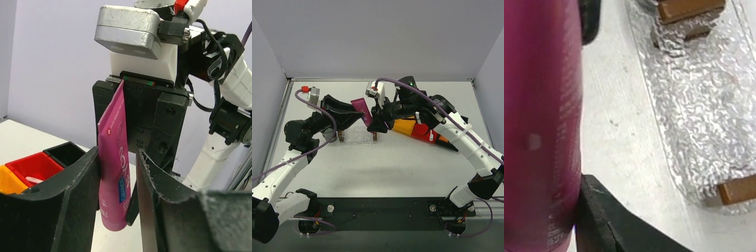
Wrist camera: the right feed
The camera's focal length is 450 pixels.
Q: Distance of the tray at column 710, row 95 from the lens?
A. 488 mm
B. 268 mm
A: A
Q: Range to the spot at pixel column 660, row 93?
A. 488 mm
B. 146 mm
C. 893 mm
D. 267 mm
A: A
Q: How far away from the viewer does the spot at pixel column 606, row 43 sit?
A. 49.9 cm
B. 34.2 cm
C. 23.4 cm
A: A
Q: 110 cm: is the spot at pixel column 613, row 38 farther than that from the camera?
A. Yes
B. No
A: B
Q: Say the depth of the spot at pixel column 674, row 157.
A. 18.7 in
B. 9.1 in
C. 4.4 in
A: A
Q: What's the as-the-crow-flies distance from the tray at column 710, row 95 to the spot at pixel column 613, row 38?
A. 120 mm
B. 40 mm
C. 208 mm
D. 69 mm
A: A
